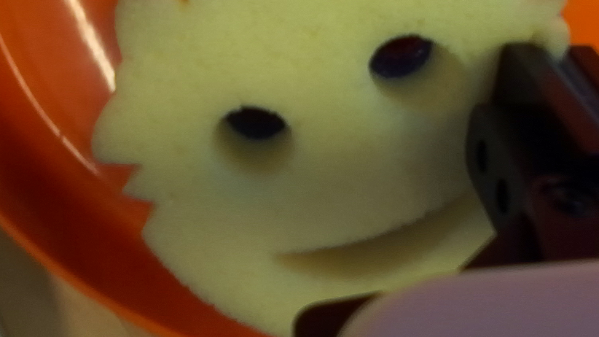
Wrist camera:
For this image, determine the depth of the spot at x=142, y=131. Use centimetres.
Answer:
approximately 16.0 cm
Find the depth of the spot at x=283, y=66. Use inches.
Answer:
approximately 6.0 in
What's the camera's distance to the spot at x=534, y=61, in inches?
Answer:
approximately 5.7 in
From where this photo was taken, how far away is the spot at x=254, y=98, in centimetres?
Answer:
approximately 15.7 cm
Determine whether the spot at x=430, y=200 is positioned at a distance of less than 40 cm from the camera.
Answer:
yes
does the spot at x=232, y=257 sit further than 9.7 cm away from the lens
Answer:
yes
